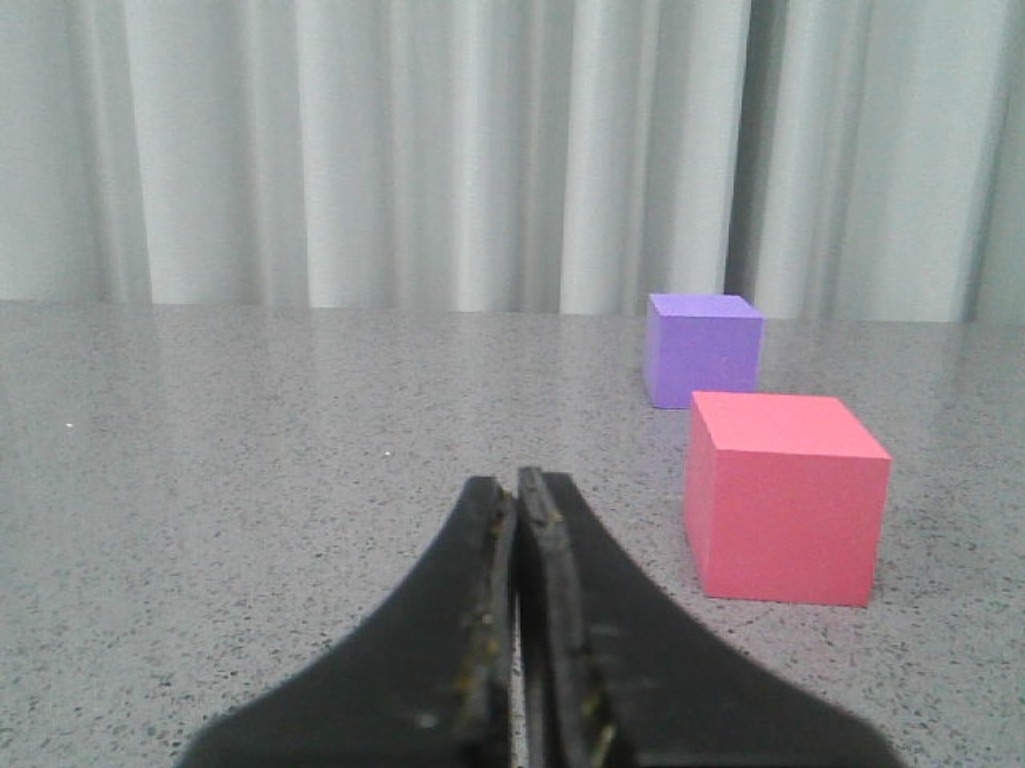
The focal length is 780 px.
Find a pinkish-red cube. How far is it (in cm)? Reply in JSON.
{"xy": [788, 476], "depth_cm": 27.9}
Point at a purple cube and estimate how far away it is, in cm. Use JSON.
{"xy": [702, 344], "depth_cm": 47.2}
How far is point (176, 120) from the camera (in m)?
0.69
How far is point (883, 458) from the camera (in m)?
0.27
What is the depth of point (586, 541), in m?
0.10
